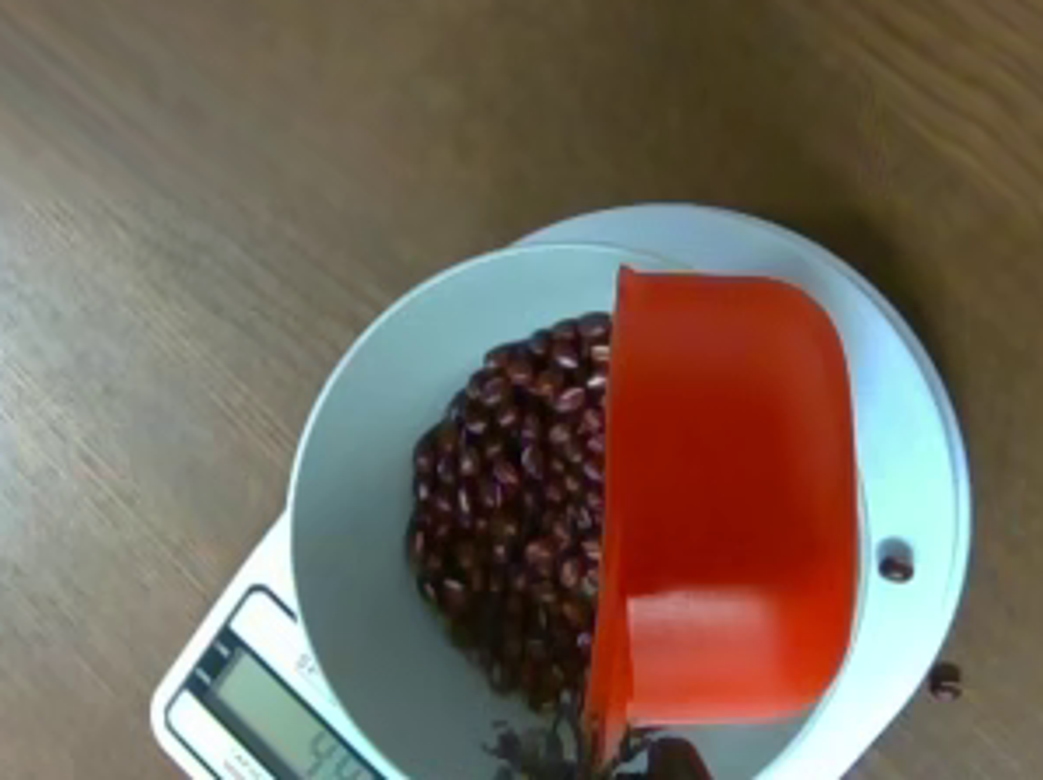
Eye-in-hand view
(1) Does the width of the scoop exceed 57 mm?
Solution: no
